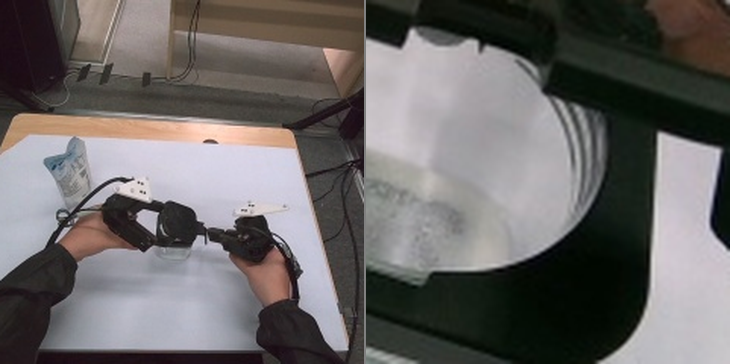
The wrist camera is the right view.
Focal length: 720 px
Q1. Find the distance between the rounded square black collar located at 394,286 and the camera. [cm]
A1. Approx. 9.7 centimeters

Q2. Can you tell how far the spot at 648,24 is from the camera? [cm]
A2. Approx. 8.5 centimeters

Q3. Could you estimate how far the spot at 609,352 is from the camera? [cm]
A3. Approx. 10.4 centimeters

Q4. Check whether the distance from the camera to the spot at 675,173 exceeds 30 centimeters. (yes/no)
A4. No

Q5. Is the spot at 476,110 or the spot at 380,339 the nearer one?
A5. The spot at 380,339

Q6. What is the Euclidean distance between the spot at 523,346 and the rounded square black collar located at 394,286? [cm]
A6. Approx. 1.9 centimeters

